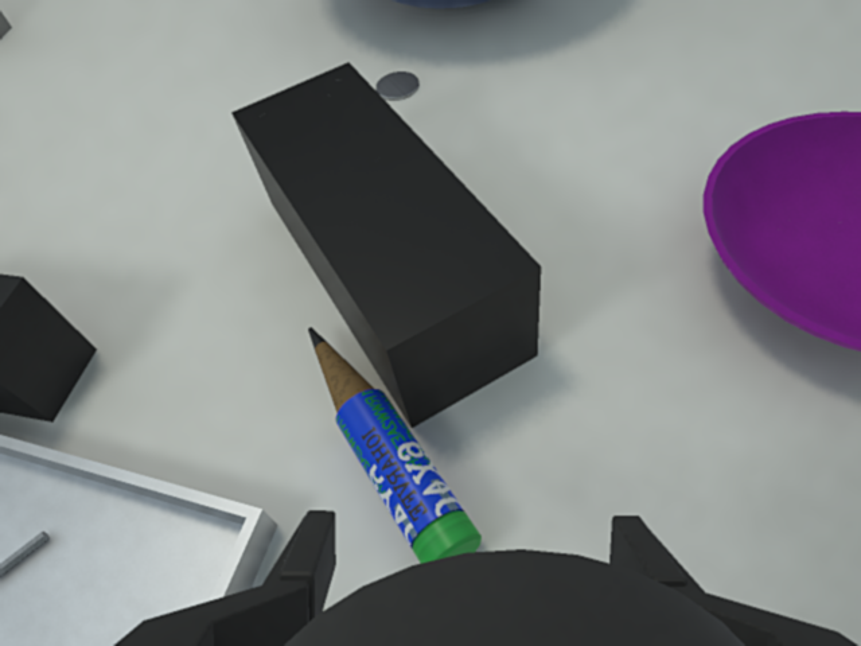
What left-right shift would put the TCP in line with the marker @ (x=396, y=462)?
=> 2.0 cm left
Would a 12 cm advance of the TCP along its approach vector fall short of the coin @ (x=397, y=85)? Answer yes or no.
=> yes
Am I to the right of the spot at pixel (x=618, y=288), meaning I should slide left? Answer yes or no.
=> no
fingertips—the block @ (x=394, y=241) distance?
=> approximately 9.7 cm
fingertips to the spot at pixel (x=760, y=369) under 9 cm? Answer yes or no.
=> no
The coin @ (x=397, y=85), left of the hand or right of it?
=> left
